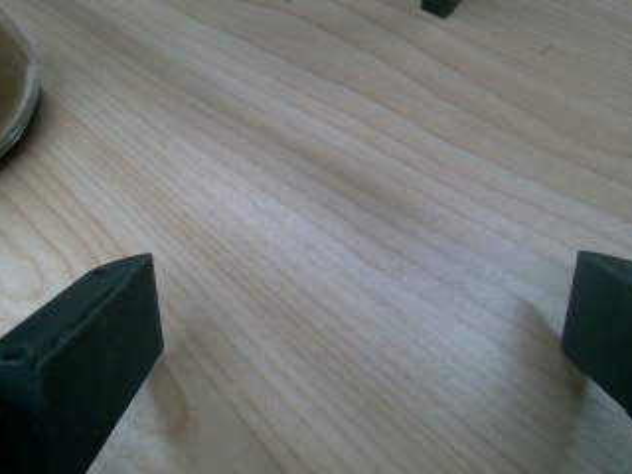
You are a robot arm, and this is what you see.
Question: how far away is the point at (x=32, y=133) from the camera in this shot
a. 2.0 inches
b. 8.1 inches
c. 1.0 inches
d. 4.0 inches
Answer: d

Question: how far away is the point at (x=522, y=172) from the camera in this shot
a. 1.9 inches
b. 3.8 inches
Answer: b

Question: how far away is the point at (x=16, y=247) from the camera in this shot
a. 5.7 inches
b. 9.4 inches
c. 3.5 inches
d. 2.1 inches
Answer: c

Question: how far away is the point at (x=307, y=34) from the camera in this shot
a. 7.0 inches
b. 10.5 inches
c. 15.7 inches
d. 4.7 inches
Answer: d

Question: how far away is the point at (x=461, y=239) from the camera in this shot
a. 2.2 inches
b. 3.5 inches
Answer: b

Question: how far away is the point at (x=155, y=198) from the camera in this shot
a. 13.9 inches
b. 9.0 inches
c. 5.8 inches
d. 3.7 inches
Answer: d

